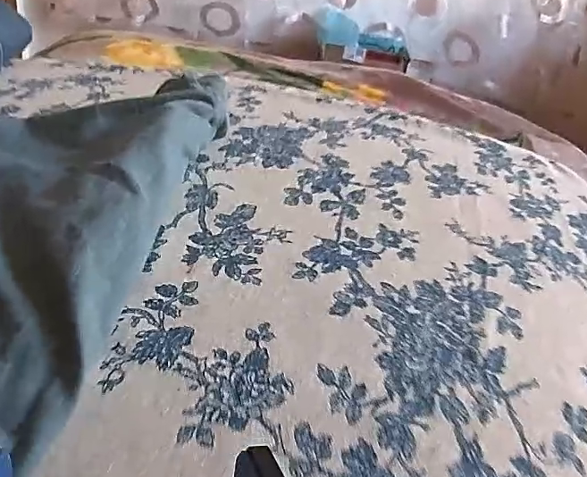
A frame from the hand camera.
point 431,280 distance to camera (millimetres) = 253
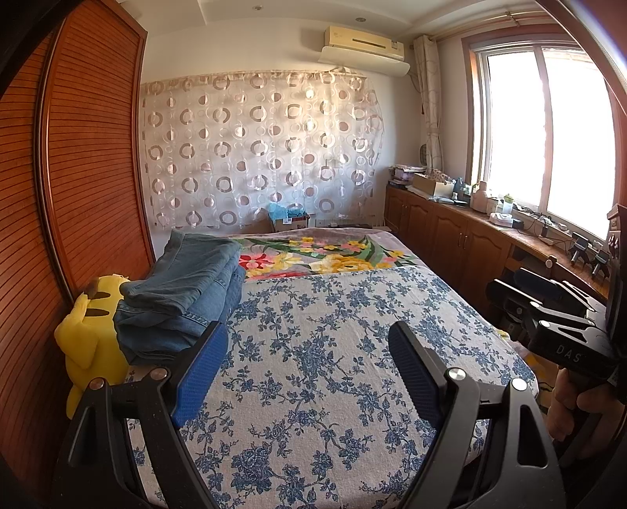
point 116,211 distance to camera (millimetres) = 797
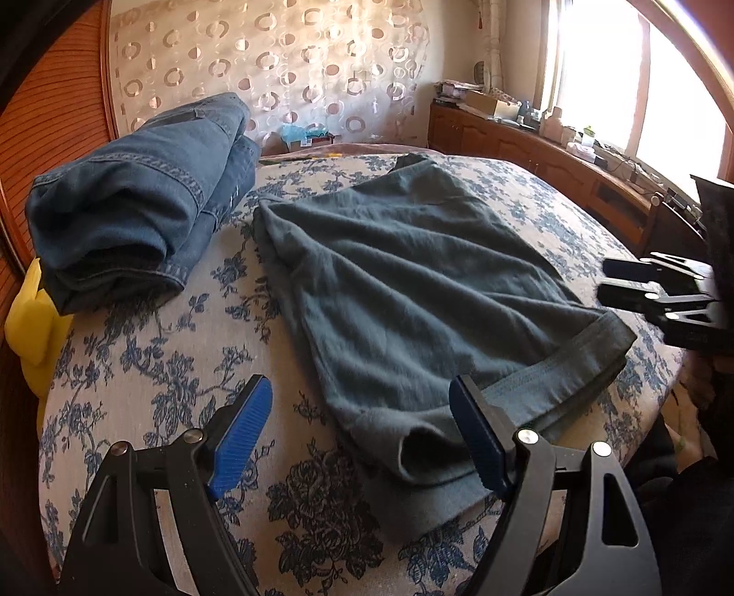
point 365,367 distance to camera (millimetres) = 133
